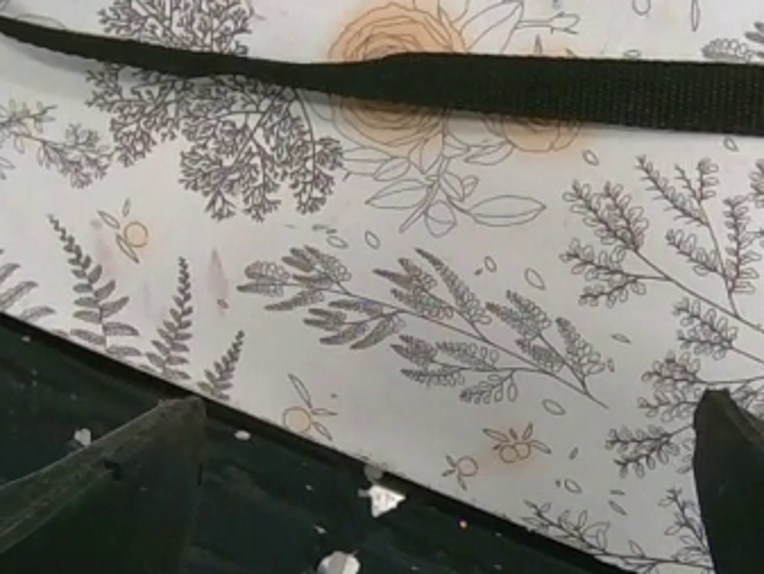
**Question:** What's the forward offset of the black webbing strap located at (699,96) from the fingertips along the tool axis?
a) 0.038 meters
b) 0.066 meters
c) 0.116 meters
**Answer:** c

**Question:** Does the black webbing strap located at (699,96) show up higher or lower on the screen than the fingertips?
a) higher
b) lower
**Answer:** a

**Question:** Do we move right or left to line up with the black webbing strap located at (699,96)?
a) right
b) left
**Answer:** a

